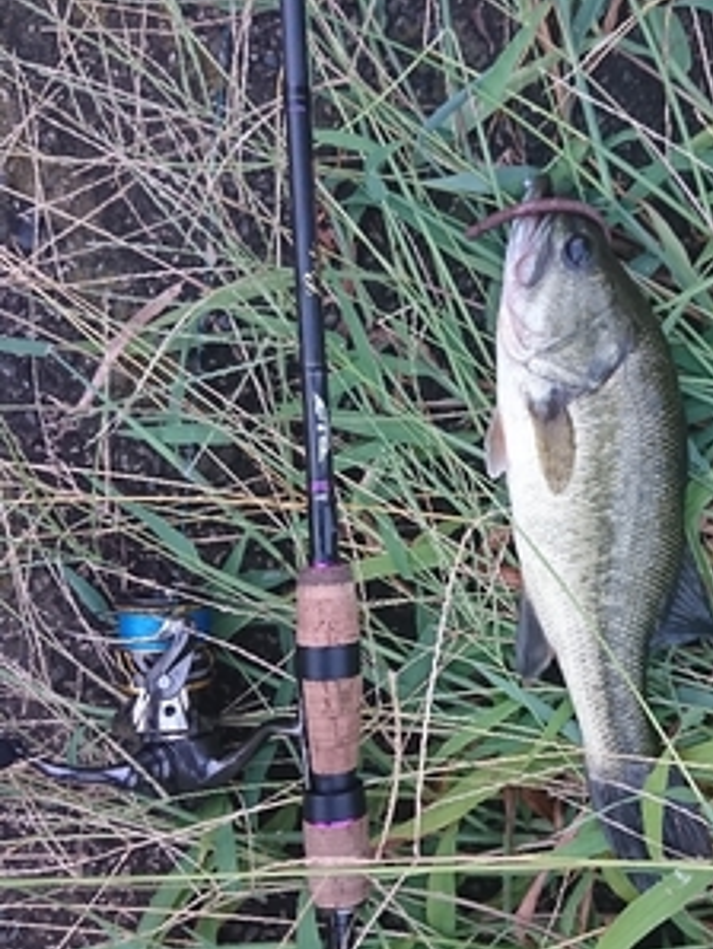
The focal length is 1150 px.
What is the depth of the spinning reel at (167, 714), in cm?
58.5
